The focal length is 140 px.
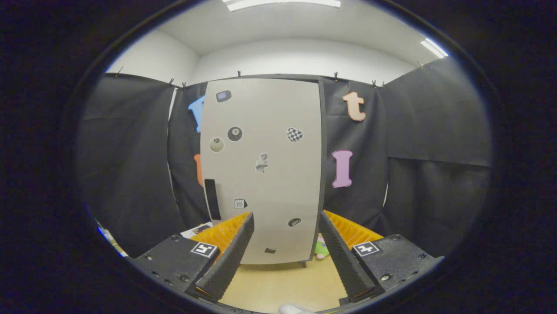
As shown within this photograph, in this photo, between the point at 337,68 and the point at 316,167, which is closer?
the point at 316,167

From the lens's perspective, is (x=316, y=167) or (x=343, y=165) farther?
(x=343, y=165)

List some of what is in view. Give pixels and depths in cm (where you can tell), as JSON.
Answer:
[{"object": "wooden floor", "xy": [283, 285]}, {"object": "shoe cabinet", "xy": [263, 170], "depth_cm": 39.7}, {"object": "dark handle", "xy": [212, 199]}]

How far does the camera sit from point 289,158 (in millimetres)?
408

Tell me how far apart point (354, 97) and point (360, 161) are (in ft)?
1.94

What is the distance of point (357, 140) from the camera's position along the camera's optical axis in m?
0.95

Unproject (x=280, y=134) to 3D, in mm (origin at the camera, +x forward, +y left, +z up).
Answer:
(396, 8, 91)

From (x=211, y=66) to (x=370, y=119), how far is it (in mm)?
1667

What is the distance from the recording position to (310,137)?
0.41m

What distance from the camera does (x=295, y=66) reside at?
3.226 ft

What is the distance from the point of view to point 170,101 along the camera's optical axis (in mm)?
875

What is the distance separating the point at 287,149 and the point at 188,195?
0.97 m

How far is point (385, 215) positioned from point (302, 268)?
0.86m

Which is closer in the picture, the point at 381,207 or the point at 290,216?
the point at 290,216

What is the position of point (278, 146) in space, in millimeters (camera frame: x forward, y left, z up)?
(398, 13, 52)

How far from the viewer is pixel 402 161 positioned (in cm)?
77.4

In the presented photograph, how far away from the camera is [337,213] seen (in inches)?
39.64

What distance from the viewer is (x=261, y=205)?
1.337 ft
